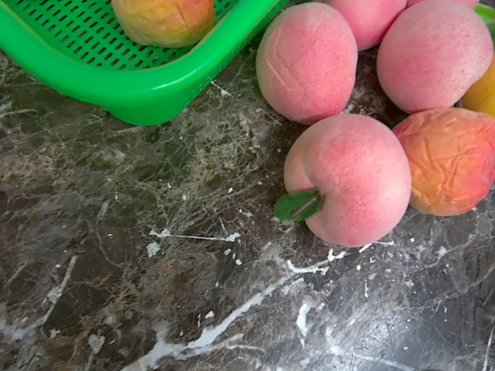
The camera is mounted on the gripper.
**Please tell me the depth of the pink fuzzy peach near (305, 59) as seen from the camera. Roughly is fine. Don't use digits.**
twenty-two centimetres

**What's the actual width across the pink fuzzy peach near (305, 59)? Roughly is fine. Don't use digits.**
seven centimetres

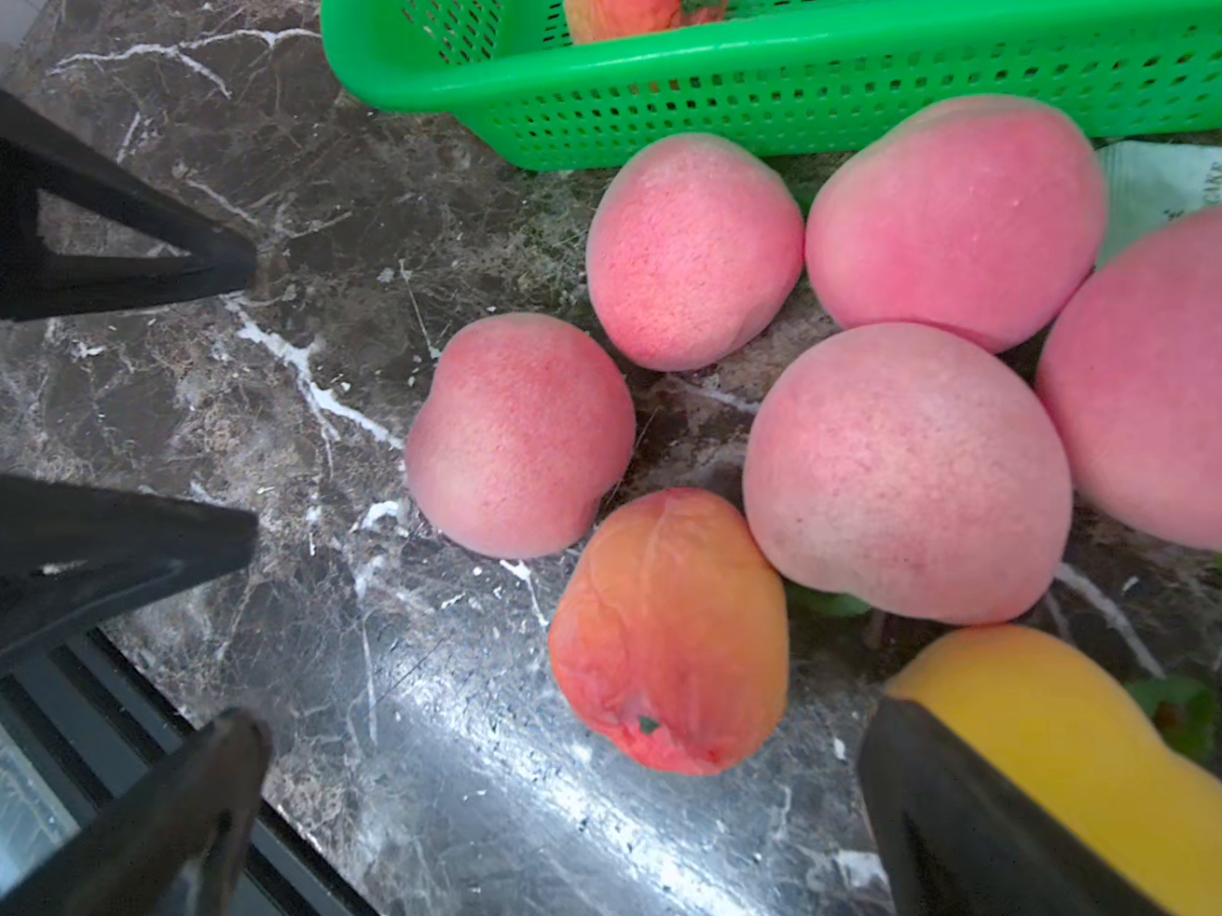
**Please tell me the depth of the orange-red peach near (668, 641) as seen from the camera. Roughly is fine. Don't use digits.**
sixteen centimetres

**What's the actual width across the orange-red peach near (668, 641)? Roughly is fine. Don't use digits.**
seven centimetres

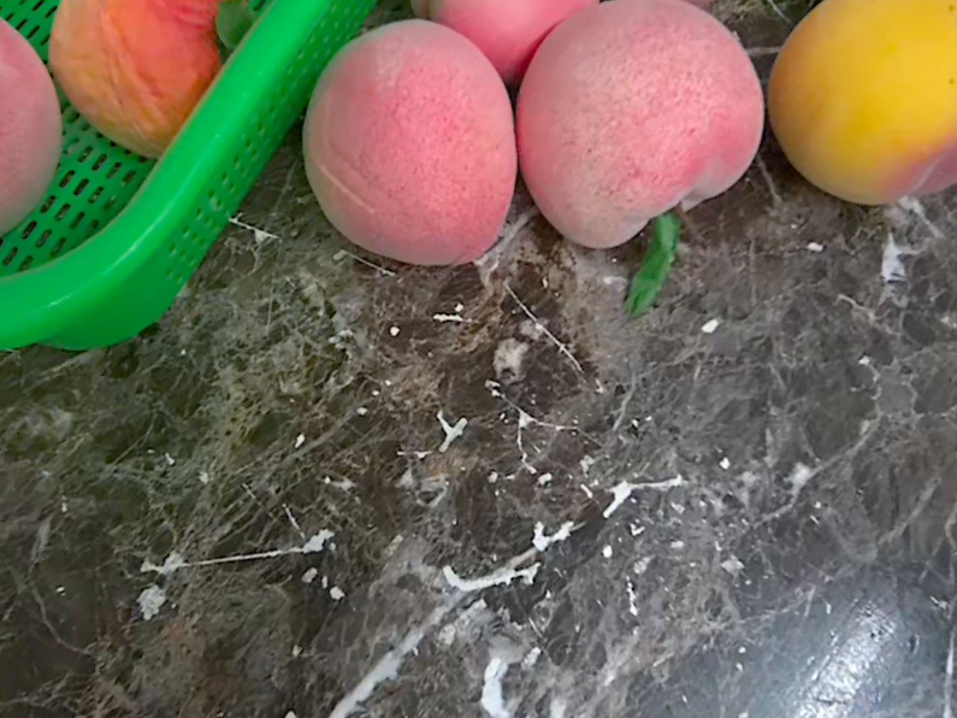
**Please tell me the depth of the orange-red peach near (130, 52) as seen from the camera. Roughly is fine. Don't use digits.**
twenty-seven centimetres

